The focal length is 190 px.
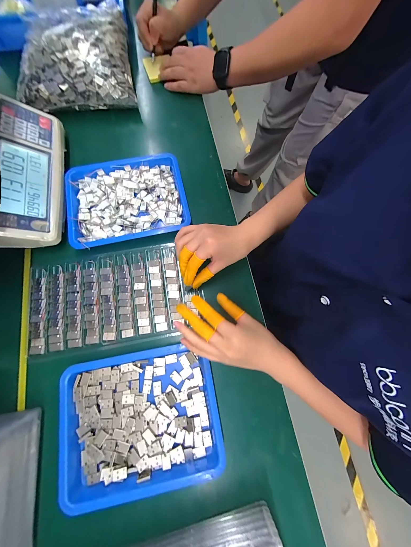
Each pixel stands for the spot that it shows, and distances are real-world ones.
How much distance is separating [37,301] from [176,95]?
0.539 meters

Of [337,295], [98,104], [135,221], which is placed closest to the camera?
[337,295]

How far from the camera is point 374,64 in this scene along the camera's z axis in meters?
0.388

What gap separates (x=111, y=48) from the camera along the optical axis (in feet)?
1.251

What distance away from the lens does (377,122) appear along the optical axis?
0.572ft

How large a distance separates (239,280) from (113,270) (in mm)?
230

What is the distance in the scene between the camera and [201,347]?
27.4 cm

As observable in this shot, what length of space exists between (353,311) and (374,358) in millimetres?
43

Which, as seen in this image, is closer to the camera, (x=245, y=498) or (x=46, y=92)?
(x=245, y=498)

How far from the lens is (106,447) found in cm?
27.8

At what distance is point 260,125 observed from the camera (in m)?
0.810

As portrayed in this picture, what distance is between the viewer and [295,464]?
0.968 feet

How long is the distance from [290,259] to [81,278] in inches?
13.51

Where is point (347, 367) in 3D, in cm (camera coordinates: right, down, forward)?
(14.7, 9.6, 20.3)

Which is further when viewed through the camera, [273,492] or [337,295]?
[273,492]

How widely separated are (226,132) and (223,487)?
6.063 ft

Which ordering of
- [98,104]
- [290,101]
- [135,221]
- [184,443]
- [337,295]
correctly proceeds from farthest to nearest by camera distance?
1. [290,101]
2. [98,104]
3. [135,221]
4. [184,443]
5. [337,295]

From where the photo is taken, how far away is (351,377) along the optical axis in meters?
0.203

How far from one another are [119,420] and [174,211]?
35.0 centimetres

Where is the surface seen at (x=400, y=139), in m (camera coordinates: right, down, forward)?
(0.163, -0.113, 0.157)

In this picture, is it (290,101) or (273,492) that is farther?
(290,101)

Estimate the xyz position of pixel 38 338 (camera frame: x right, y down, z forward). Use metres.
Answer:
(-0.268, 0.103, 0.311)

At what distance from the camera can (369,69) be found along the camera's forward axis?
1.304 ft
